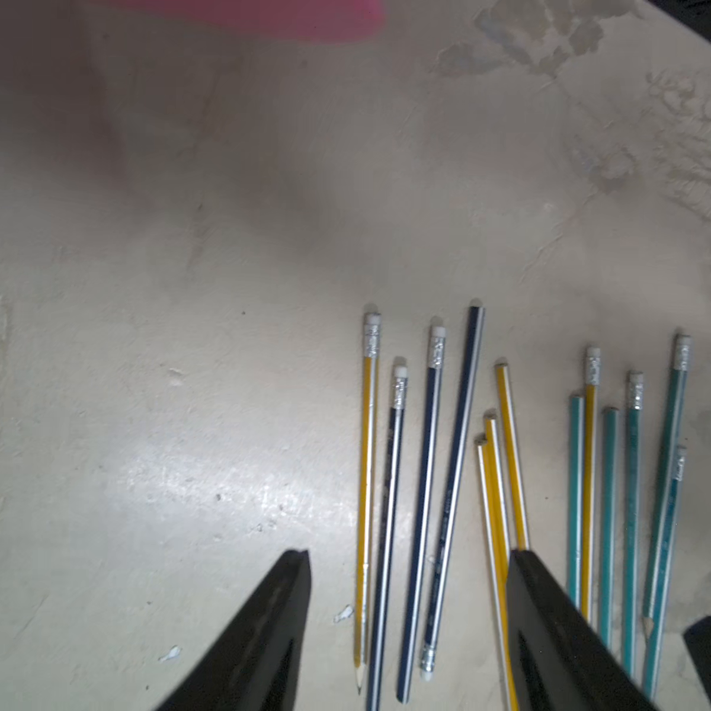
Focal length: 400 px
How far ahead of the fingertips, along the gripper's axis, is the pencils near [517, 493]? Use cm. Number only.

9.3

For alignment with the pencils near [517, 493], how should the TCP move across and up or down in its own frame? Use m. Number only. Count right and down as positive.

[0.055, 0.071]

